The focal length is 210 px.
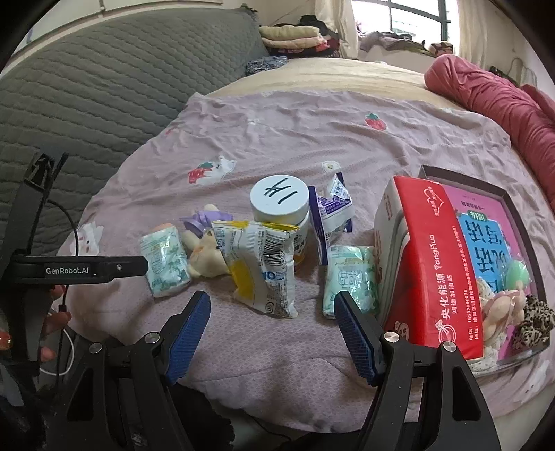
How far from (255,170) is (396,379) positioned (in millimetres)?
350

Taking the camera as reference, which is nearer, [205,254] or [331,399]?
[331,399]

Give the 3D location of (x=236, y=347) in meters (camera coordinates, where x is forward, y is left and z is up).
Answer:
(0.193, 0.038, -0.110)

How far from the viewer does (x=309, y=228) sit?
8.14 inches

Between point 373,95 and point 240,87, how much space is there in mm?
577

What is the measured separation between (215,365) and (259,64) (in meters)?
1.54

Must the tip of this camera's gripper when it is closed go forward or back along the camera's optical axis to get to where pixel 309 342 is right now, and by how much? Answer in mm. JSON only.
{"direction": "forward", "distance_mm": 56}

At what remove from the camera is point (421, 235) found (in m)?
0.14

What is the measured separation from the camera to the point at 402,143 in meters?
0.33

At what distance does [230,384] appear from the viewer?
177 mm

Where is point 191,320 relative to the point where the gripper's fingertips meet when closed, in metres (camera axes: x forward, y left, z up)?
(-0.036, 0.041, -0.004)

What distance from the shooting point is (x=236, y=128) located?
1.589 ft

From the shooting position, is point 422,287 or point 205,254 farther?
point 205,254

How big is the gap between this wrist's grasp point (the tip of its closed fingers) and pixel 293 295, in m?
0.07

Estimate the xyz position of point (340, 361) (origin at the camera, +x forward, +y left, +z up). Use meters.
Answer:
(0.170, -0.063, -0.117)

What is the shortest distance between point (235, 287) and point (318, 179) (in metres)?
0.21

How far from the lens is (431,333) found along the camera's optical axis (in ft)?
0.32

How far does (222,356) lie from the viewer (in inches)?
7.45

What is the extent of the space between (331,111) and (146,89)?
2.078 feet

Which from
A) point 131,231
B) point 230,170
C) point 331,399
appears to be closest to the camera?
point 331,399

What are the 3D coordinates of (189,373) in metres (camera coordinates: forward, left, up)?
(0.188, 0.093, -0.150)

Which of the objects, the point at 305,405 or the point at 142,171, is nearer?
the point at 305,405

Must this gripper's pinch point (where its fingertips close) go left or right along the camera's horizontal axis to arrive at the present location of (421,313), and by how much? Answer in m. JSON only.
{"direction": "right", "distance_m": 0.096}

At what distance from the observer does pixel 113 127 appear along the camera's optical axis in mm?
450

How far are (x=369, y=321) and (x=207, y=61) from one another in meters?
1.20

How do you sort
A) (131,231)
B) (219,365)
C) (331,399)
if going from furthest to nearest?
(131,231) → (219,365) → (331,399)

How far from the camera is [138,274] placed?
17.0cm
